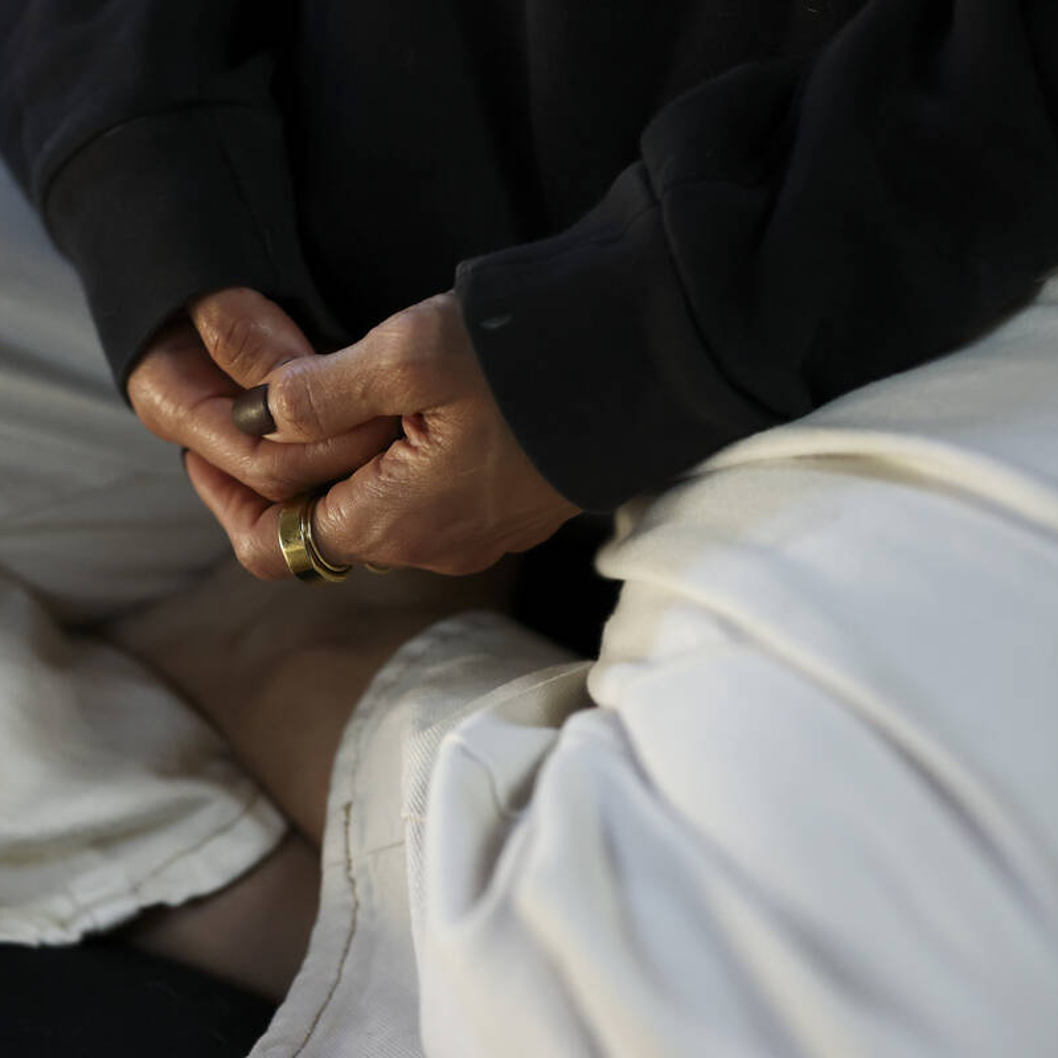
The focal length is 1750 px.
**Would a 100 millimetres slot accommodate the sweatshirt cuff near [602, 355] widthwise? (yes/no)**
Yes.

